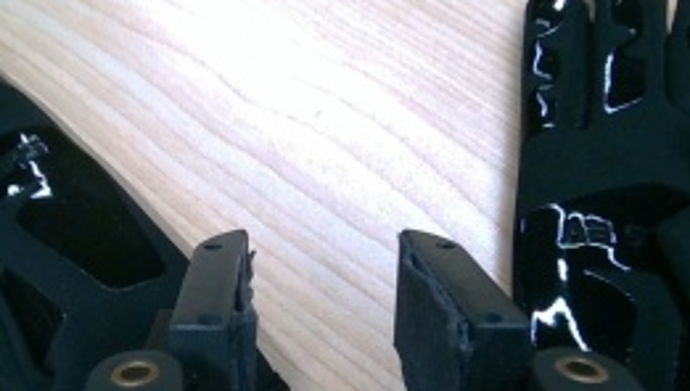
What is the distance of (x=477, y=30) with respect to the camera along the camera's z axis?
20.7 cm

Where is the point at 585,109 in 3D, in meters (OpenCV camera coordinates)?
(0.070, -0.025, 0.181)

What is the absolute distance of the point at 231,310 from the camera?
75 mm

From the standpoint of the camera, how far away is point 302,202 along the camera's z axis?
179mm

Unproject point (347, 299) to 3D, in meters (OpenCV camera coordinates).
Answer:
(0.000, 0.031, 0.169)

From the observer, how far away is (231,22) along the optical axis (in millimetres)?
202

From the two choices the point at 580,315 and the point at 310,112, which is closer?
the point at 580,315

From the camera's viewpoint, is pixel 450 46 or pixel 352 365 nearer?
pixel 352 365

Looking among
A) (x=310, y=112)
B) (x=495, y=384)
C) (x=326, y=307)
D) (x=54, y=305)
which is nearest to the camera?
(x=495, y=384)

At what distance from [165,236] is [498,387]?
11.5 cm

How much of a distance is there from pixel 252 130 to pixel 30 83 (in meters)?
0.078

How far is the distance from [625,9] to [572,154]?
0.052 metres

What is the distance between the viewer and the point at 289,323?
16.5cm

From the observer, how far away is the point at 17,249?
0.487 feet

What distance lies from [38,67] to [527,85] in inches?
6.33

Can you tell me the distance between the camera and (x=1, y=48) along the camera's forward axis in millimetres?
191

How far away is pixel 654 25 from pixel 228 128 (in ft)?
0.440

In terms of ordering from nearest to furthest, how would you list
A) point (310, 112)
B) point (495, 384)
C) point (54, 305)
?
point (495, 384)
point (54, 305)
point (310, 112)

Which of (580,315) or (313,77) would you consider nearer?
(580,315)

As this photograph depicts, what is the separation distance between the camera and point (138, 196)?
6.92 inches

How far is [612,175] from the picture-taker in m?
0.174

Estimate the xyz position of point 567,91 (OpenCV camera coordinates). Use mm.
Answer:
(65, -31, 183)

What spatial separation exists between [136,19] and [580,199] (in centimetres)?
15.6
